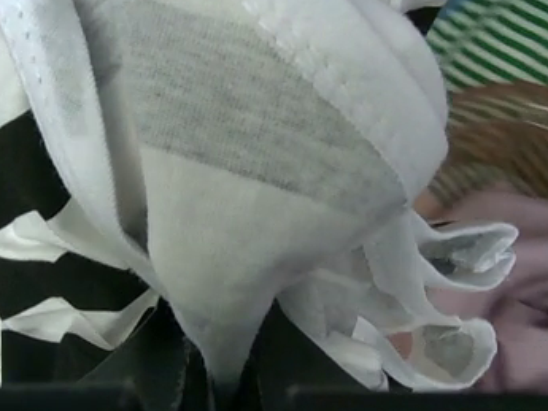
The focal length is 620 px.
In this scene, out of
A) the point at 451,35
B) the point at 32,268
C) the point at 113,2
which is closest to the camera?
the point at 113,2

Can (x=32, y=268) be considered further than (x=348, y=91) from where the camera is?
Yes

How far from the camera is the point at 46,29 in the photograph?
0.087 metres

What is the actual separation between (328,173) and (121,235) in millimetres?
34

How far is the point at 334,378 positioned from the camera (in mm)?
82

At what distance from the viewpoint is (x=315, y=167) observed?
0.302ft

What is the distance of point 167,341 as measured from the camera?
0.315 feet

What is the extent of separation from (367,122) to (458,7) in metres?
0.345

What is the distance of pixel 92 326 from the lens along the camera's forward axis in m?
0.151

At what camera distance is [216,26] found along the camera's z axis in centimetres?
8.5

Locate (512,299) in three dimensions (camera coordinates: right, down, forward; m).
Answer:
(0.144, 0.057, 0.387)

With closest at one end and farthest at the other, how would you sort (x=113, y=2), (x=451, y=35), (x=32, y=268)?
(x=113, y=2) < (x=32, y=268) < (x=451, y=35)

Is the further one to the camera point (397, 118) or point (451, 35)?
point (451, 35)

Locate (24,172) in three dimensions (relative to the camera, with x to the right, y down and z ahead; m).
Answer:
(-0.049, -0.006, 0.118)

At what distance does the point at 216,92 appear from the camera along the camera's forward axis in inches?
3.48

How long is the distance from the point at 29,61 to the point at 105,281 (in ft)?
0.216

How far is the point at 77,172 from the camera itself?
0.094 m

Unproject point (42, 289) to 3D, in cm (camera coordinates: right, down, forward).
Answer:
(-5.7, 2.1, 14.8)

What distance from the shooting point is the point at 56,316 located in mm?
153

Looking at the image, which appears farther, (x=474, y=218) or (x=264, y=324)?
(x=474, y=218)

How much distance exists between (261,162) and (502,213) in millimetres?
345

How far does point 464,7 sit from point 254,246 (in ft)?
1.165

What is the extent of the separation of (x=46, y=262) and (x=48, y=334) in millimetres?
27
